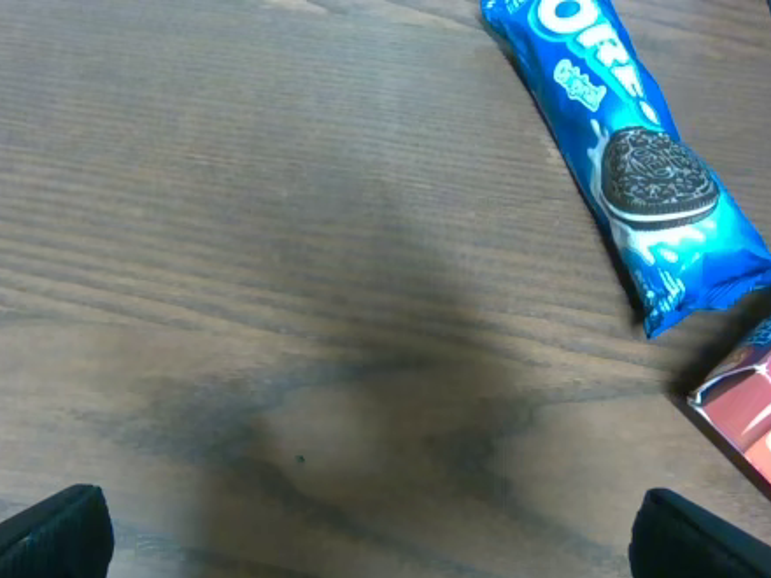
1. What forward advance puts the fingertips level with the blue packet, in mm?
Approximately 116 millimeters.
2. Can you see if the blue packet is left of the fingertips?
no
